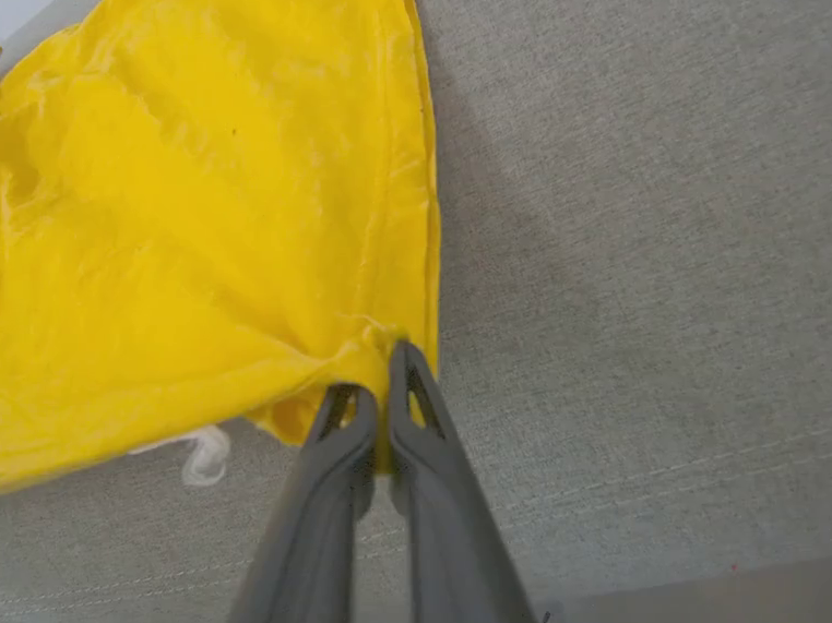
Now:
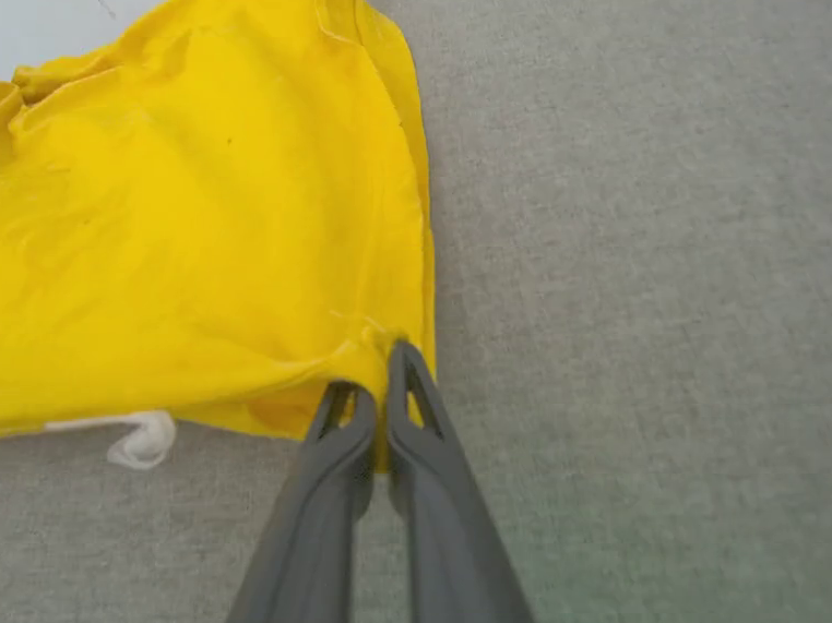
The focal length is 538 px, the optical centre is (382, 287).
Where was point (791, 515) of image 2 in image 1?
out of view
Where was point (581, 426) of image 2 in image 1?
out of view
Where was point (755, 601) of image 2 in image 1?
[602, 20]
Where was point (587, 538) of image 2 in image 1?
[512, 28]
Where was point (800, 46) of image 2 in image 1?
out of view
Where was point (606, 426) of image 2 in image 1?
out of view
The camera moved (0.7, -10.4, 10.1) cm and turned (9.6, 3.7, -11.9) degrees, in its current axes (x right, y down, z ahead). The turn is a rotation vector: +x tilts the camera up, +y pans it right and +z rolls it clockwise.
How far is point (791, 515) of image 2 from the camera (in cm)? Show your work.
Same point in image 1: out of view, so can't triangulate
Estimated depth ~ 10.5 cm
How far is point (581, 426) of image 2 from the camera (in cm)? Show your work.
Same point in image 1: out of view, so can't triangulate
Estimated depth ~ 12.5 cm
